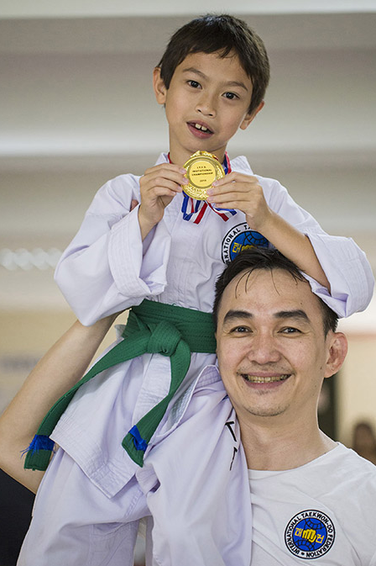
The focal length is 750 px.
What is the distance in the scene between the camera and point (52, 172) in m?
5.75

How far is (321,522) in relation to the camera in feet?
5.22

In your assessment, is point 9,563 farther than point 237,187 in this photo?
Yes

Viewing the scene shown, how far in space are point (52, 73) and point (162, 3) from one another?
133 centimetres

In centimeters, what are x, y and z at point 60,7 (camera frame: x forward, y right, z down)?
(329, -55, -120)

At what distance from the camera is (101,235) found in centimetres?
163

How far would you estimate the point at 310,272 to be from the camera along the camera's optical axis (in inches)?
62.8

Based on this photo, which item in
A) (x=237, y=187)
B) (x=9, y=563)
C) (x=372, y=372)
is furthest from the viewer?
(x=372, y=372)

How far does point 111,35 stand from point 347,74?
4.93 ft

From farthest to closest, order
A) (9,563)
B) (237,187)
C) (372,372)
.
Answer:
(372,372) → (9,563) → (237,187)

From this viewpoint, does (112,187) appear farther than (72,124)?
No

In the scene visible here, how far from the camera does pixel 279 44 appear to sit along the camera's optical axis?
3.72 m

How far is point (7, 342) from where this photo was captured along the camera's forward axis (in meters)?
11.6

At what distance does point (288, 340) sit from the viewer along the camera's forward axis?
164 centimetres

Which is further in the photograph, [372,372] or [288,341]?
[372,372]

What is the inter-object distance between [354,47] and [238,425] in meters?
2.85

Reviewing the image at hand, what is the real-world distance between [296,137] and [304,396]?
10.8 feet

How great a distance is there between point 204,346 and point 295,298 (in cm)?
23

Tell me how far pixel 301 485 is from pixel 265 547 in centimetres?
15

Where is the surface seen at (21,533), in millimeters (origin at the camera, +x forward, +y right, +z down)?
(4151, -923, 1385)

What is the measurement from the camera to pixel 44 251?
26.3 ft

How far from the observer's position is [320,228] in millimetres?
1764

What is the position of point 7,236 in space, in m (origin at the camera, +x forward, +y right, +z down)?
(7.10, -1.70, -0.43)
